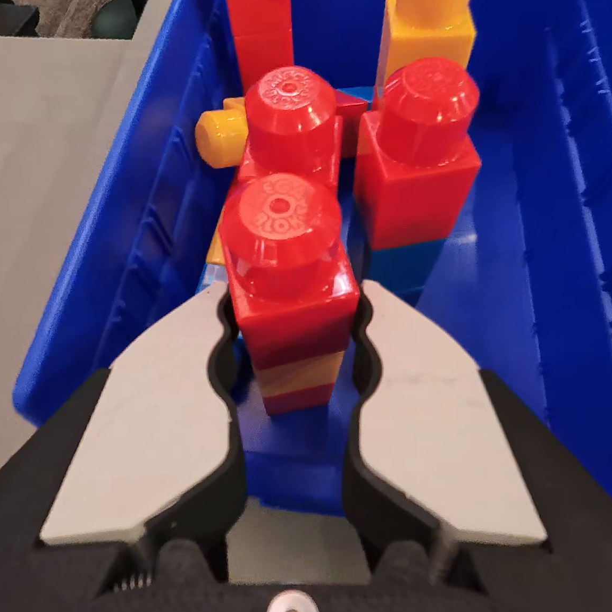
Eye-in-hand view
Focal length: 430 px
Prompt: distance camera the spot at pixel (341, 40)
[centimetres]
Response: Roughly 28.9 centimetres.

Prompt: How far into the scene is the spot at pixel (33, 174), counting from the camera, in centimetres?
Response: Somewhere near 35.5 centimetres.

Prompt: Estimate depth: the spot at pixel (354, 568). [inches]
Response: It's about 7.3 inches away.

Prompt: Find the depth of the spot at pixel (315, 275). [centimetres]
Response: 10.2 centimetres, roughly.

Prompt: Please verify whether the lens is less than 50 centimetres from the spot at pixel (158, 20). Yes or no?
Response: Yes

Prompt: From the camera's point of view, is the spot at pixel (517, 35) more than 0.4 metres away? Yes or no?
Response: No

